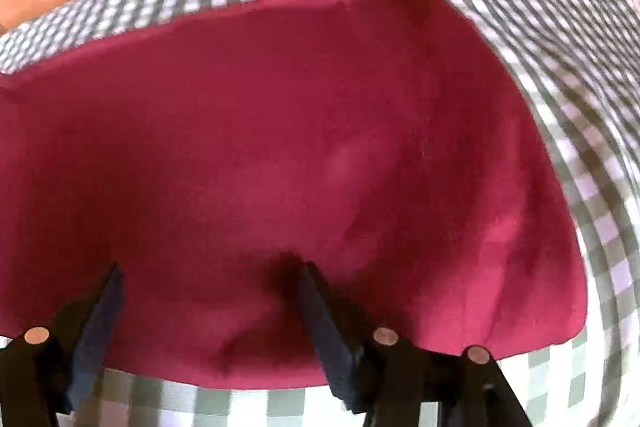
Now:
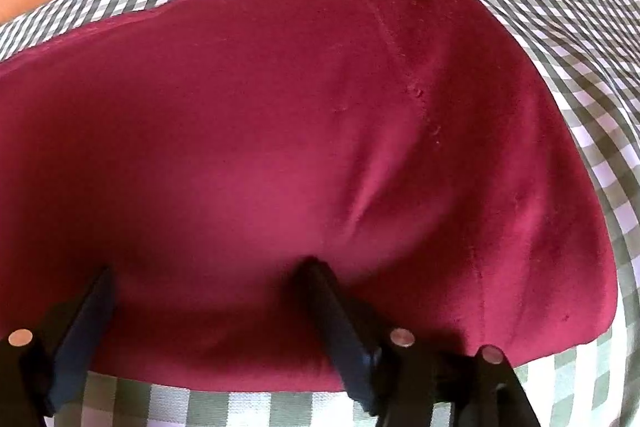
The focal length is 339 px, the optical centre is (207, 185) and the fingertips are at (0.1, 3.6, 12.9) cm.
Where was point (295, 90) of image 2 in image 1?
[292, 108]
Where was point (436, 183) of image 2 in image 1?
[422, 194]
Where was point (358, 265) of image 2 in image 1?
[348, 270]
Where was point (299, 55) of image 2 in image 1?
[297, 75]
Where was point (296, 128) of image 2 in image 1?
[292, 144]
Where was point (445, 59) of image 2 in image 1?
[434, 78]
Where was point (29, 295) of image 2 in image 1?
[43, 296]
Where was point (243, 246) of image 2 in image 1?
[242, 251]
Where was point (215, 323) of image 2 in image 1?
[220, 322]
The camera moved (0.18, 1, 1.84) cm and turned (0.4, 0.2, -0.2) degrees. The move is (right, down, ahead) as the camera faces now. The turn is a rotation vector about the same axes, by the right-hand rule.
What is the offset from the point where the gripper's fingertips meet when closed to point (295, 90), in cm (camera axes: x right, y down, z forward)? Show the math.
Same point in image 1: (292, 108)
Lens distortion: too large to triangulate
Depth ~ 14.7 cm
Right of the camera ~ 4.0 cm
Down from the camera ~ -4.4 cm
From the fingertips = (right, down, depth) - fingertips = (4.0, -4.4, 14.7) - (0.1, 3.6, 12.9) = (3.9, -8.0, 1.8) cm
Would closing now pinch that exact spot? no
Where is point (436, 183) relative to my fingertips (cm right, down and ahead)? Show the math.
Same point in image 1: (422, 194)
Lens distortion: too large to triangulate
Depth ~ 11.0 cm
Right of the camera ~ 8.9 cm
Down from the camera ~ -0.1 cm
From the fingertips = (right, down, depth) - fingertips = (8.9, -0.1, 11.0) - (0.1, 3.6, 12.9) = (8.8, -3.7, -1.9) cm
Would closing now pinch that exact spot? no
